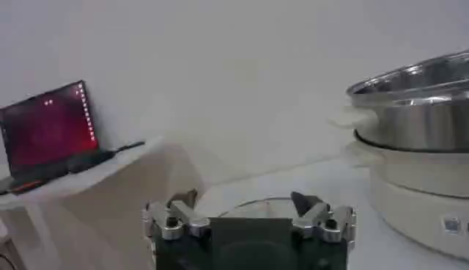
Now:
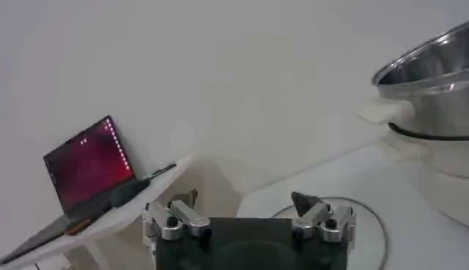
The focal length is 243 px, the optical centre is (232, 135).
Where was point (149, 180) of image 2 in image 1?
[113, 153]
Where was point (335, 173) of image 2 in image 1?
[298, 177]
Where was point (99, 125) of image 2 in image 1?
[69, 89]
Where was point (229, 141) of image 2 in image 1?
[203, 130]
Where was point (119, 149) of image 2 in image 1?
[87, 117]
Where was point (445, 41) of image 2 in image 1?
[414, 72]
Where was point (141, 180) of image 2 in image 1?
[105, 152]
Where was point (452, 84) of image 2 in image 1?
[413, 100]
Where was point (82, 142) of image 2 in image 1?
[47, 103]
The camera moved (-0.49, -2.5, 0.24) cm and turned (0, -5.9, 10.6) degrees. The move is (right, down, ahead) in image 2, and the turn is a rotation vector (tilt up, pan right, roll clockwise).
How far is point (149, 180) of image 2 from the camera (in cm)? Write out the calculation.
In image 1: (113, 153)
Lens distortion: small
With the camera's turn undone = (113, 153) rotated by (0, 5.9, -10.6) degrees = (148, 171)
Shift in y = 171 - 180 = -9 px, too small to triangulate
Estimated depth ≈ 67.7 cm
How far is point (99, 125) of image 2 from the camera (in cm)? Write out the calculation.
In image 1: (69, 89)
Lens distortion: small
With the camera's turn undone = (69, 89) rotated by (0, 5.9, -10.6) degrees = (98, 118)
Shift in y = 118 - 125 = -7 px, too small to triangulate
Estimated depth ≈ 86.3 cm
